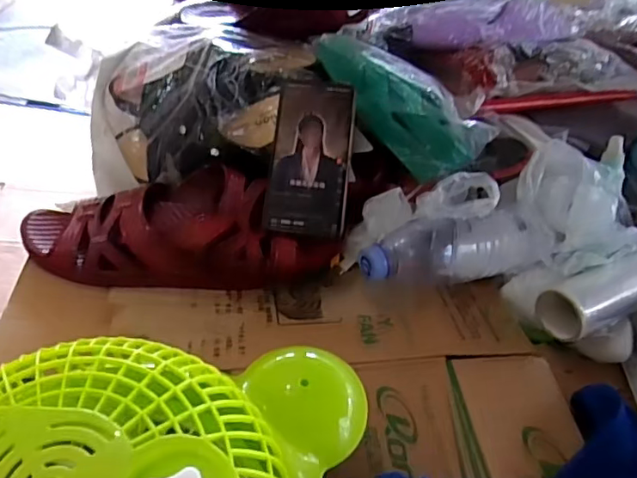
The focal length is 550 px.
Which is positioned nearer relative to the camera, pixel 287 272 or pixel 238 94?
pixel 287 272

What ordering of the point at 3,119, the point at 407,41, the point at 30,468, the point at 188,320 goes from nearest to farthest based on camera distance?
the point at 30,468 → the point at 188,320 → the point at 407,41 → the point at 3,119

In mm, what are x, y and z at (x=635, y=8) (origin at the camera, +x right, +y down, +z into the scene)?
(416, -303, 728)

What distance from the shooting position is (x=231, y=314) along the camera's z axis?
49.2 centimetres

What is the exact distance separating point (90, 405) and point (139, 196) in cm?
28.4

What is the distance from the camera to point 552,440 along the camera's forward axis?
40.8 cm

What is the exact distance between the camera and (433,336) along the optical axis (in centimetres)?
47.6

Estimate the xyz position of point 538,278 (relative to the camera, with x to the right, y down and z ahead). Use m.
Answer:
(0.198, 0.035, 0.498)

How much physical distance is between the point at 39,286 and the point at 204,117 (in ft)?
0.687

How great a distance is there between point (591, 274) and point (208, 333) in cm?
34.8

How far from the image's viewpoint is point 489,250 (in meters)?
0.510

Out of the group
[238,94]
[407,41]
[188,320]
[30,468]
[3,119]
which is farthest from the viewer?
[3,119]

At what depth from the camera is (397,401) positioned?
16.85 inches

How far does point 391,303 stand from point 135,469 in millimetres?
313

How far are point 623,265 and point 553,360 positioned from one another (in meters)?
0.108

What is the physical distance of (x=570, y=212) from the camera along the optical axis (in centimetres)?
52.4

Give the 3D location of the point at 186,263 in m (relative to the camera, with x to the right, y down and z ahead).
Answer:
(-0.120, 0.022, 0.502)

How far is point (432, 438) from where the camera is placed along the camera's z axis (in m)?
0.406

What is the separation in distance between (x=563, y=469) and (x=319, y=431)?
0.595 feet

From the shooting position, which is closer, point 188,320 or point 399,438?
point 399,438

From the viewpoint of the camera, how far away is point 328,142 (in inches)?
20.84

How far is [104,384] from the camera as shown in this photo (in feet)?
0.872

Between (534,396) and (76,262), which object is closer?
(534,396)
